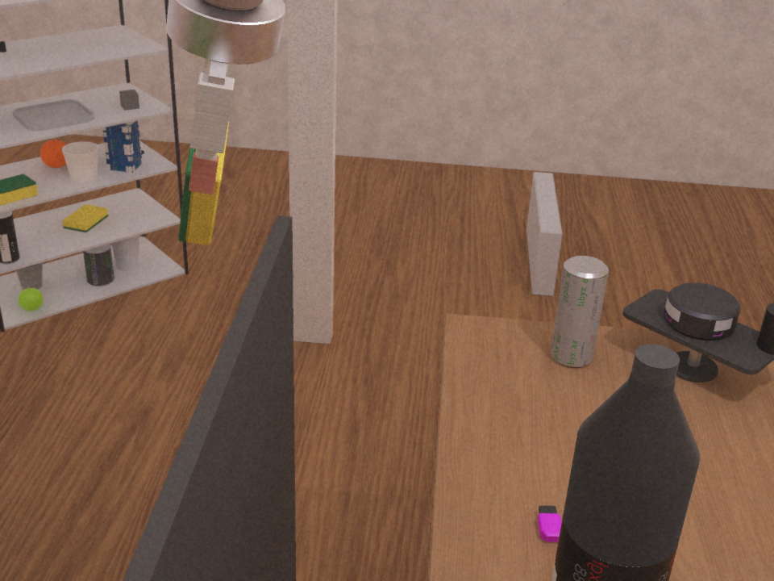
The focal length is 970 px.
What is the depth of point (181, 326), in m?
2.53
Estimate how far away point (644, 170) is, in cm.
348.2
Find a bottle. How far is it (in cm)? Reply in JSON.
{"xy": [630, 479], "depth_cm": 67.0}
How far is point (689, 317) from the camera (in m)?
1.14
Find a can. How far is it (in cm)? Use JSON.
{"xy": [579, 311], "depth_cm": 115.5}
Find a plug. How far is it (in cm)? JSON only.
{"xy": [549, 523], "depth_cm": 94.6}
